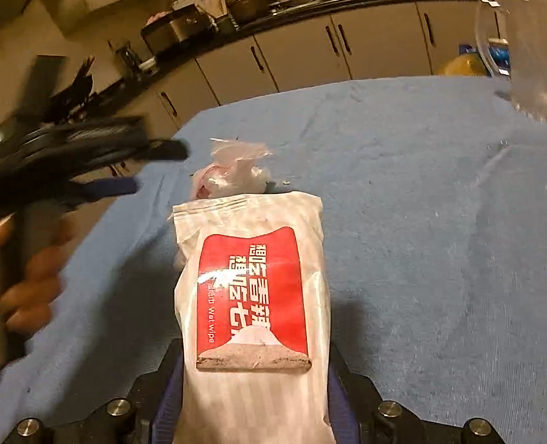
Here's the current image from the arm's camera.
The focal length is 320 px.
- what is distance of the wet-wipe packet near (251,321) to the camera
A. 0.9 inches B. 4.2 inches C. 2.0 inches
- B
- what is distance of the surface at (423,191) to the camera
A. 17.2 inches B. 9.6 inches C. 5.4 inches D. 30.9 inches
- B
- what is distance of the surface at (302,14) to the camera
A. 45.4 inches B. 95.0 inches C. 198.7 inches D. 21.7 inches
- A
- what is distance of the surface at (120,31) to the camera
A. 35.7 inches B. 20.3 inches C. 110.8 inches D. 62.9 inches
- D
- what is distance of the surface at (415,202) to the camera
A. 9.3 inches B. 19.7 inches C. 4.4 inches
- A
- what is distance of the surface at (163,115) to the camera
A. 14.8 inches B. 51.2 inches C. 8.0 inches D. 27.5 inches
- B
